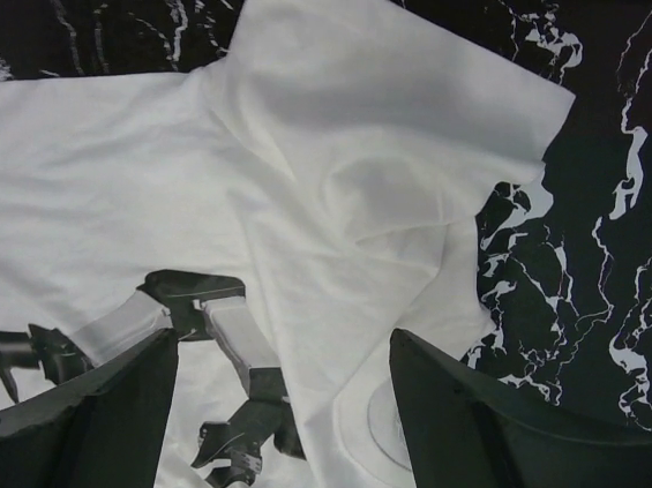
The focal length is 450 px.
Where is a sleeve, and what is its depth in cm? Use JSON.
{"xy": [394, 121], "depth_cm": 24.7}
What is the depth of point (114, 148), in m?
0.291
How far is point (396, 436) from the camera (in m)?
0.359
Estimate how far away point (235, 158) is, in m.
0.282
